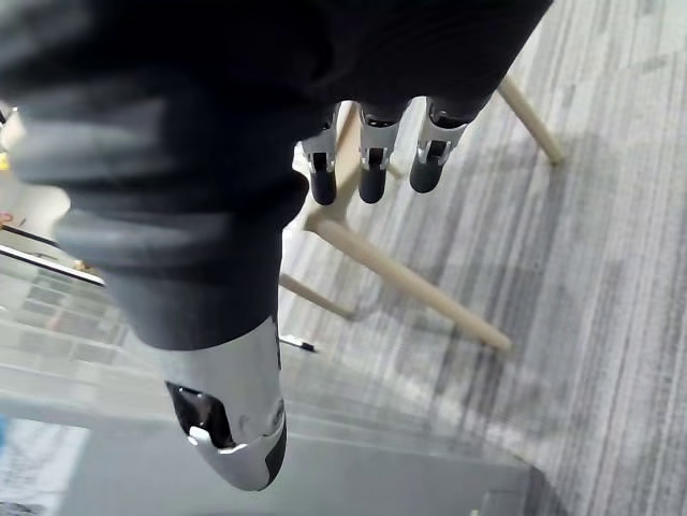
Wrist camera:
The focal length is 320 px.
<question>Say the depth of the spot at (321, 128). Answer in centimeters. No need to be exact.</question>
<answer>6 cm</answer>
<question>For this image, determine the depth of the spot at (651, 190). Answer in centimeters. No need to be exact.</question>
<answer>45 cm</answer>
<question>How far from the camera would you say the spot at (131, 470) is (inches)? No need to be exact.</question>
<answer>7 in</answer>
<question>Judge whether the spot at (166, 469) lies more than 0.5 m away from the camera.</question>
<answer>no</answer>
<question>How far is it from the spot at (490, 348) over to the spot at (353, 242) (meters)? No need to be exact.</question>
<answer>0.35 m</answer>
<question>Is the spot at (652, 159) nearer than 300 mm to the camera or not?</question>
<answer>no</answer>
